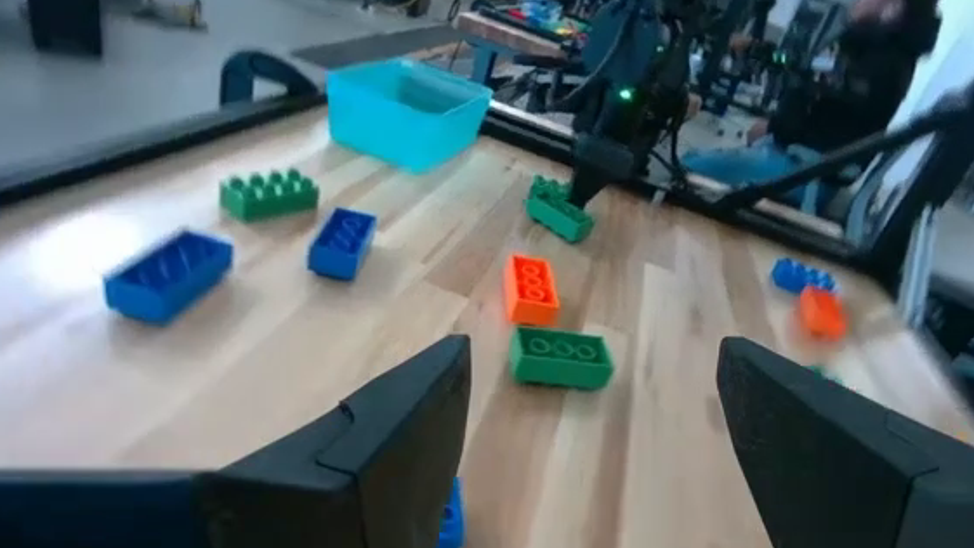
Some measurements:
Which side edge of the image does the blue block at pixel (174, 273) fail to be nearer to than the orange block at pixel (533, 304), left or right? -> right
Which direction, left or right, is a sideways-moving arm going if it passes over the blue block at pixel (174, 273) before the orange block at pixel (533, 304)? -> right
